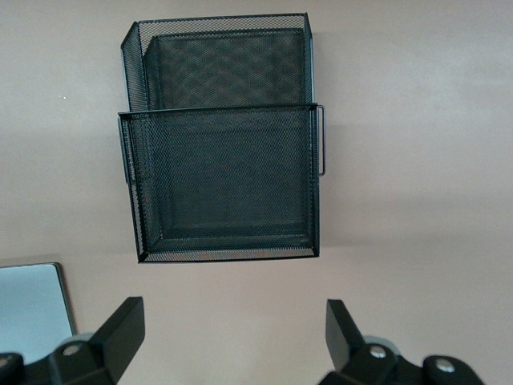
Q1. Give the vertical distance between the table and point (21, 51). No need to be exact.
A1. Approximately 0mm.

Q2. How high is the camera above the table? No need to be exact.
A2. Approximately 542mm.

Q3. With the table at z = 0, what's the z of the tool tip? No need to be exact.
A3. Approximately 392mm.

